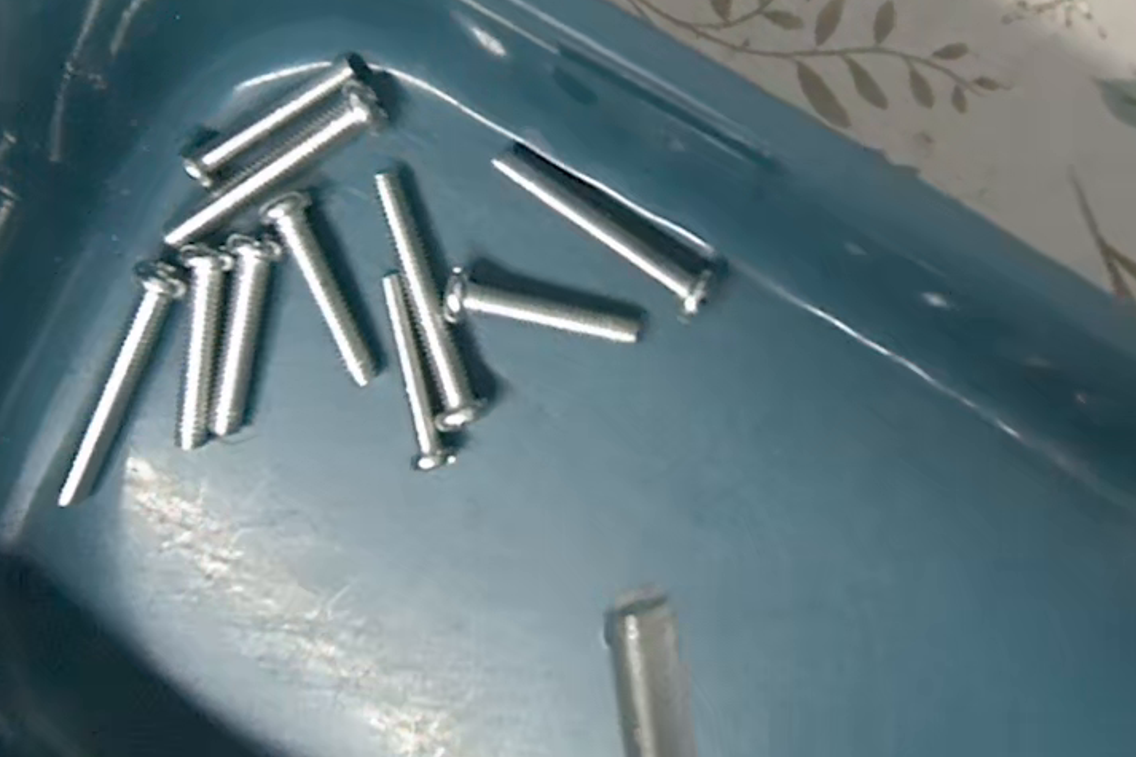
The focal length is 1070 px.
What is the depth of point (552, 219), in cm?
19.0
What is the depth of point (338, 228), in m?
0.190
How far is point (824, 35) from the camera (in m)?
0.192
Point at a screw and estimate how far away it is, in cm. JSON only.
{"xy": [163, 281], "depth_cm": 18.4}
